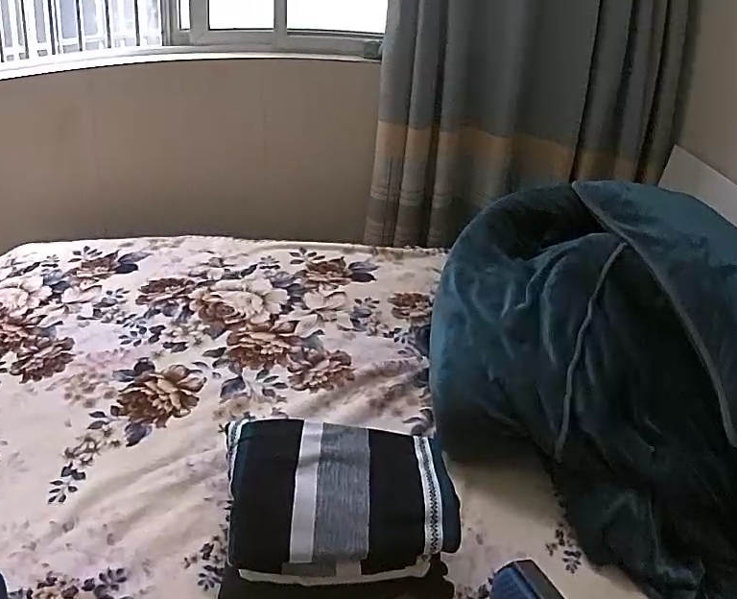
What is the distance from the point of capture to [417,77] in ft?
4.765

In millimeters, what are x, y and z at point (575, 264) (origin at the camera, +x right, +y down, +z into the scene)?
(354, -67, 963)

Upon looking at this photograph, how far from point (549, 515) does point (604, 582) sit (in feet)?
0.452

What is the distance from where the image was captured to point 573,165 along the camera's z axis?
162.7cm

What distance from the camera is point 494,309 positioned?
97.1 centimetres

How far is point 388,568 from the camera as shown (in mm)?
611

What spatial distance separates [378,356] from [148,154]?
0.920 metres

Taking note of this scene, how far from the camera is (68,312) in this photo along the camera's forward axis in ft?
3.594

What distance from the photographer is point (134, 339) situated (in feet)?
3.421

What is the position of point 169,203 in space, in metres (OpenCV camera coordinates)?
(-0.558, -0.285, 1.609)

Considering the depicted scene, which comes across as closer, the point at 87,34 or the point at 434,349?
the point at 434,349

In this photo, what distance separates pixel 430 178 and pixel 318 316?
63.0cm

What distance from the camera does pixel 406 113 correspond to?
59.40 inches

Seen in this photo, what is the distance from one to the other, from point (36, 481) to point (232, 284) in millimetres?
614

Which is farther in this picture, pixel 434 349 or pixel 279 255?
pixel 279 255

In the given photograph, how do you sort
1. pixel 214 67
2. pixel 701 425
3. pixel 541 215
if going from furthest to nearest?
pixel 214 67 > pixel 541 215 > pixel 701 425

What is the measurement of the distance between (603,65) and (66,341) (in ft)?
4.986

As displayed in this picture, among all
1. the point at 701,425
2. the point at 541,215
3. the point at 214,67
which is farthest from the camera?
the point at 214,67

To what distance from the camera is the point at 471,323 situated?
3.191ft

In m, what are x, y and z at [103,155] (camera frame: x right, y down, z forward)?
(-0.725, -0.432, 1.513)

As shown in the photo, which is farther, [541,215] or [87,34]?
[87,34]

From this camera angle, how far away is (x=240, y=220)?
1665 mm

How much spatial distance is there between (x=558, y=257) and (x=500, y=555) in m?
0.507
